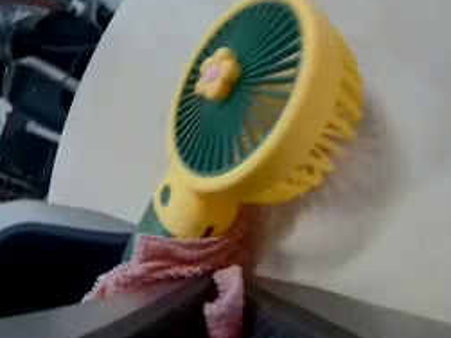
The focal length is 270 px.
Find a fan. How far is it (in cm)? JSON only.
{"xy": [268, 101], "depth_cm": 8.4}
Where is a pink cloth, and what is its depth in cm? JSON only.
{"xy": [160, 257], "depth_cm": 8.9}
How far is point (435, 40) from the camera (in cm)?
8.7
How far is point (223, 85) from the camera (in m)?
0.099
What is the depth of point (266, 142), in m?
0.078
